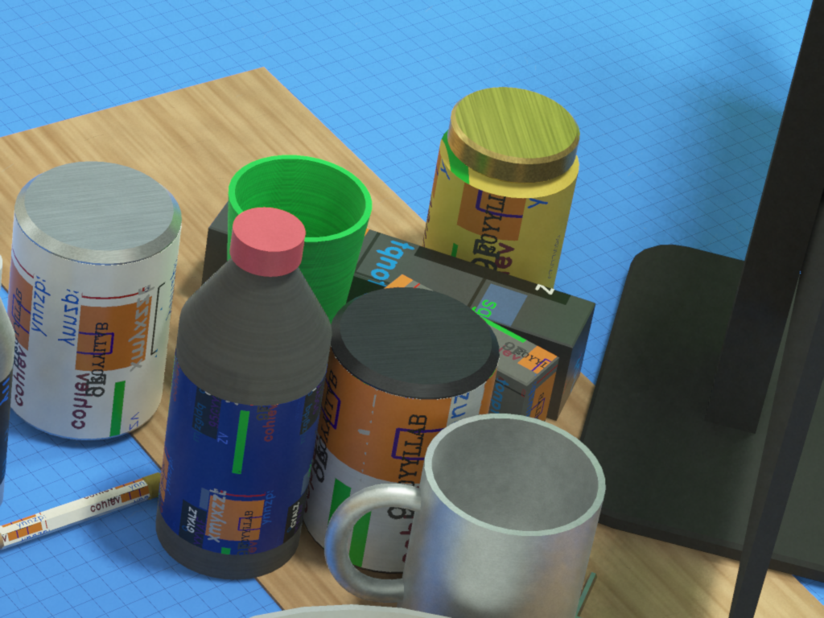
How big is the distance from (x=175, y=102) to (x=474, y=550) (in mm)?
444

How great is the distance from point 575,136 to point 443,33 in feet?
0.88

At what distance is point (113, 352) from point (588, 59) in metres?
0.45

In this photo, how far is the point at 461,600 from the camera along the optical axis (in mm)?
1244

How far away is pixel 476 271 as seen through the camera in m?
1.43

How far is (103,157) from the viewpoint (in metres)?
1.54

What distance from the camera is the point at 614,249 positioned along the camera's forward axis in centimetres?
154.3

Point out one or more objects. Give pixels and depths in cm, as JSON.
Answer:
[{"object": "mug", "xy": [475, 554], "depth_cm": 122.7}]

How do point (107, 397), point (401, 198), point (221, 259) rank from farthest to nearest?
1. point (401, 198)
2. point (221, 259)
3. point (107, 397)

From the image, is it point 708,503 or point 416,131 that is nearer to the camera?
point 708,503

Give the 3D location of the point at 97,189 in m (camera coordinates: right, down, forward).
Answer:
(-0.140, -0.053, 1.333)

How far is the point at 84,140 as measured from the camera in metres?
1.55

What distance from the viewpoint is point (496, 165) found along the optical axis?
141.3 centimetres

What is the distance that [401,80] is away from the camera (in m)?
1.64

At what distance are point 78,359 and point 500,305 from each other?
0.21 m

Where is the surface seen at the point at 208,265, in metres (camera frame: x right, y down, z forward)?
(-0.098, -0.021, 1.442)

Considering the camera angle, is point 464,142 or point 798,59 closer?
point 798,59

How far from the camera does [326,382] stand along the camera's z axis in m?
1.29
